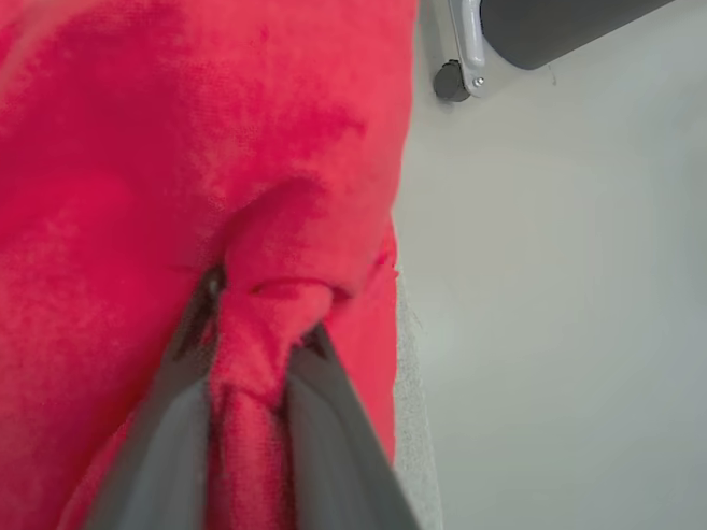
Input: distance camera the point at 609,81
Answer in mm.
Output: 1194 mm
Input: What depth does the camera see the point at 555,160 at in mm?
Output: 1012 mm
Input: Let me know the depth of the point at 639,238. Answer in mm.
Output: 1090 mm
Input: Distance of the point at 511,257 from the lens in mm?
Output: 879 mm
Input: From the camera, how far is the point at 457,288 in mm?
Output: 809 mm
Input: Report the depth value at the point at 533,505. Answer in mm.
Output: 794 mm
